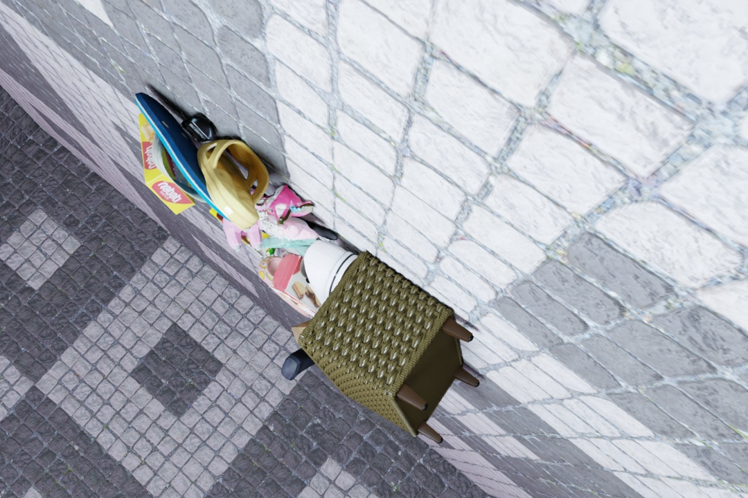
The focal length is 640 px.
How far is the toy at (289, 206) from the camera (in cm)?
98.8
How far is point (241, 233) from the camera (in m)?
1.324
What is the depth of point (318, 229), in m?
1.052
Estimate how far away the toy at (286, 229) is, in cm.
101.3
